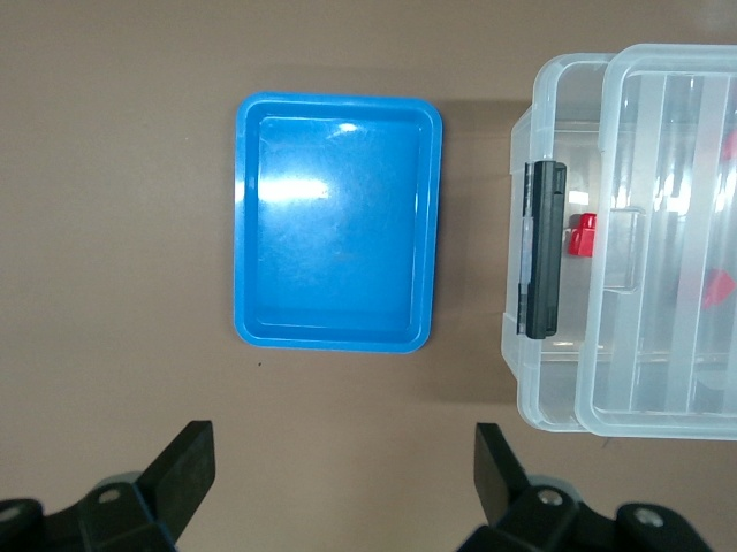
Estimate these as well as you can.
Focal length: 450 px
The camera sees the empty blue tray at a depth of 595 mm.
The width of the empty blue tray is 265 mm.
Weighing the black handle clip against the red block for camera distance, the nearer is the black handle clip.
